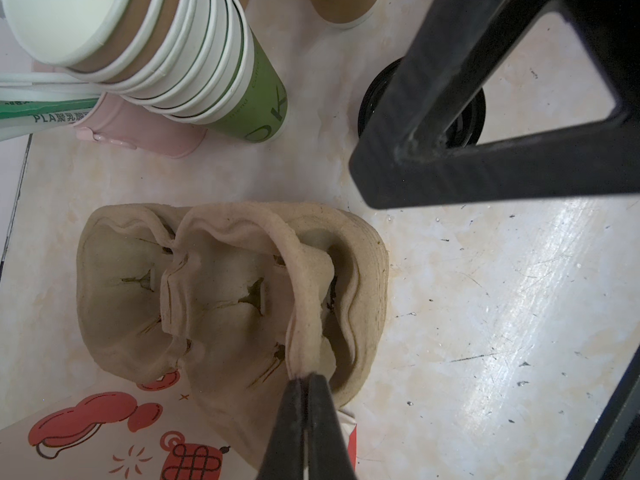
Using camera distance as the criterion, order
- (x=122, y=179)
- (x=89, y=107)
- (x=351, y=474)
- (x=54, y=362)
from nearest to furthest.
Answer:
1. (x=351, y=474)
2. (x=89, y=107)
3. (x=122, y=179)
4. (x=54, y=362)

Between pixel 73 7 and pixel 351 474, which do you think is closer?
pixel 351 474

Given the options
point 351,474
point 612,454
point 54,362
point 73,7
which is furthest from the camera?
point 54,362

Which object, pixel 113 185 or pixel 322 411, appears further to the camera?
pixel 113 185

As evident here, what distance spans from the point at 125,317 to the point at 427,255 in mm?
244

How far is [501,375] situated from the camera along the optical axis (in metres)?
0.25

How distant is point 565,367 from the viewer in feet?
0.78

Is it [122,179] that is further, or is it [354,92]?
[122,179]

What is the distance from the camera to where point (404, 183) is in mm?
73

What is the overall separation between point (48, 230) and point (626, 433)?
636 millimetres

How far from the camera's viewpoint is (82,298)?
0.621 ft

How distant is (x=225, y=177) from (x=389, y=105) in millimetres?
267

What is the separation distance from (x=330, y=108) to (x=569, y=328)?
0.26 metres

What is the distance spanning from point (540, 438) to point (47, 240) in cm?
58.8

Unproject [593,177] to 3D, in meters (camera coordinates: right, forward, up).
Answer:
(0.046, 0.052, 0.010)

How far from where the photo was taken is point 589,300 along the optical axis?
23.2 cm

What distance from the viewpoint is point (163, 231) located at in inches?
6.75

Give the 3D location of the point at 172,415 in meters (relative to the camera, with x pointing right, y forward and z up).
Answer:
(-0.111, 0.210, -0.122)

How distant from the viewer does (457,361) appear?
255 millimetres

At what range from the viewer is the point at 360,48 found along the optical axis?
0.868 ft

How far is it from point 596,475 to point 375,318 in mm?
235

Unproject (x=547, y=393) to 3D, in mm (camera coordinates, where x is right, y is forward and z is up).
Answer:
(178, 241, -113)

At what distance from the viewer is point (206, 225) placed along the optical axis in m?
0.13
